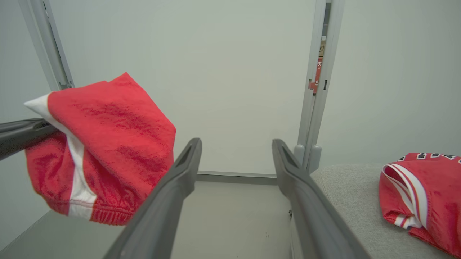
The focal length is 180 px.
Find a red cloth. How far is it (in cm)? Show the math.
Location: (98, 166)
Endpoints: (85, 86), (121, 224)
Apparent span = √((121 − 85)² + (224 − 86)²) = 143 px
Real span ≈ 13.7 cm
Depth = focal length × real span ÷ apparent span = 180 × 13.7 ÷ 143 = 17.2 cm
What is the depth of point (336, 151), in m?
0.72
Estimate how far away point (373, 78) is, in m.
0.59
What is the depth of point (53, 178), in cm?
14.7
